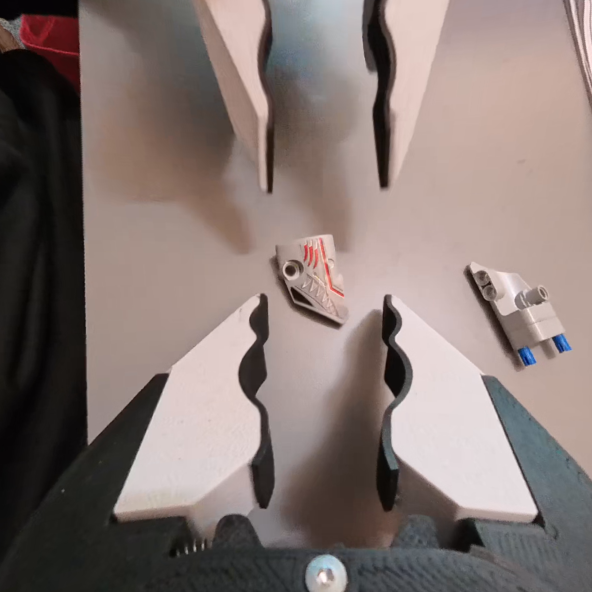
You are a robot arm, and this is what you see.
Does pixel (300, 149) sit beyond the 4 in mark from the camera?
Yep
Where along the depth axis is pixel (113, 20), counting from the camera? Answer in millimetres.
216
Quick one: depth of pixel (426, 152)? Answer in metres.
0.194
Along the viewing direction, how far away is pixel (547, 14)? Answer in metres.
0.241
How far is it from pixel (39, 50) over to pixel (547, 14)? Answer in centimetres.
87.0
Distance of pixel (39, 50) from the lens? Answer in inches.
30.1
